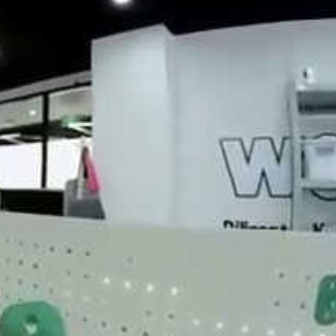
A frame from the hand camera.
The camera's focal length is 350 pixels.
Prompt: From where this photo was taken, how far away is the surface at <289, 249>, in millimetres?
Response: Roughly 293 millimetres from the viewpoint.

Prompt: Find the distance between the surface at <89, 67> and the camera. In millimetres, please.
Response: About 3777 millimetres from the camera.

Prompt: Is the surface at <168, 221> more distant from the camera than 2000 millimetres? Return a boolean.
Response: True

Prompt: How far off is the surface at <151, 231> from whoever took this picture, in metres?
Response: About 0.340 metres from the camera.

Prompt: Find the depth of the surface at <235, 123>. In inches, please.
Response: 108.6 inches or so.

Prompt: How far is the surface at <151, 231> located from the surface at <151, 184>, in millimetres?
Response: Close to 2342 millimetres.

